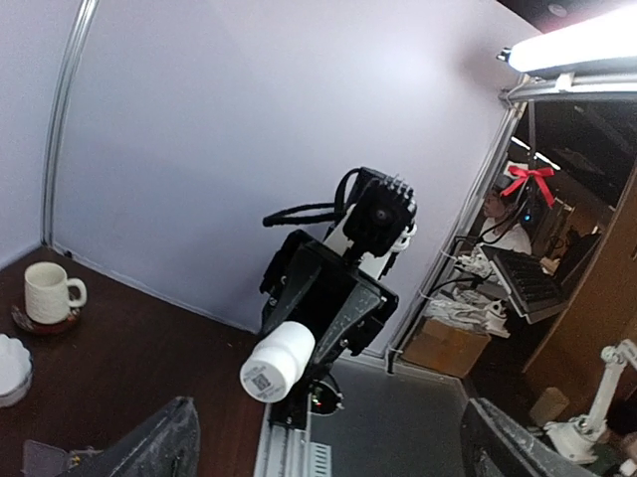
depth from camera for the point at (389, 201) 7.9 inches.
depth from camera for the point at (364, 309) 8.7 inches.
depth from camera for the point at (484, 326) 33.1 inches.
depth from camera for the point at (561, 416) 75.3 inches.
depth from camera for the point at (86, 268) 27.5 inches.
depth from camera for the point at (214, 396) 21.8 inches.
